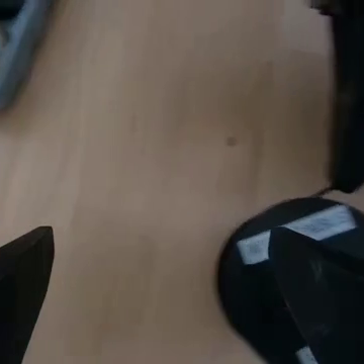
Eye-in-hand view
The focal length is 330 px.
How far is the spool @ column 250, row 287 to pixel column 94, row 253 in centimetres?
A straight line from the spool @ column 250, row 287 to pixel column 94, row 253 would be 7.7 centimeters long.
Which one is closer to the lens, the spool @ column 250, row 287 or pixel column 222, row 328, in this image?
In the depth comparison of the spool @ column 250, row 287 and pixel column 222, row 328, the closer one is the spool @ column 250, row 287.
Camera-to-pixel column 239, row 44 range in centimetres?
Pixel column 239, row 44 appears at a camera distance of 19.2 centimeters.
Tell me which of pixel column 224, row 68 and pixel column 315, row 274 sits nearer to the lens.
Of pixel column 224, row 68 and pixel column 315, row 274, the camera is closer to pixel column 315, row 274.
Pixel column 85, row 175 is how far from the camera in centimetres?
The depth of pixel column 85, row 175 is 17.1 centimeters.
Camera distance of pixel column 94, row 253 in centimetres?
The distance from the camera to pixel column 94, row 253 is 16.1 centimeters.
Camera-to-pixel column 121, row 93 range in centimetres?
The distance between the lens and pixel column 121, row 93 is 18.4 centimeters.
